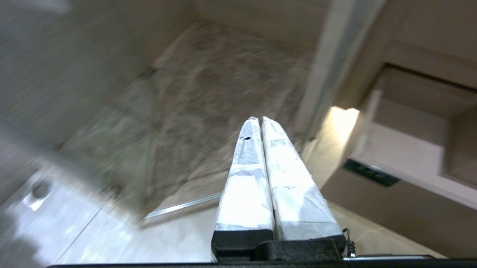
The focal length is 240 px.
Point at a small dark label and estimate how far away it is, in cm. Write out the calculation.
Position in the image: (370, 171)
Endpoints: (347, 161), (394, 183)
Span in pixels = √((394 − 347)² + (183 − 161)²) = 52 px
Actual span ≈ 9.5 cm
Distance = focal length × actual span ÷ span in pixels = 240 × 9.5 ÷ 52 = 43.8 cm
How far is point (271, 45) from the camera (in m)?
1.24
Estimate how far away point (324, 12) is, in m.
1.02
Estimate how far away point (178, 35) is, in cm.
126.7
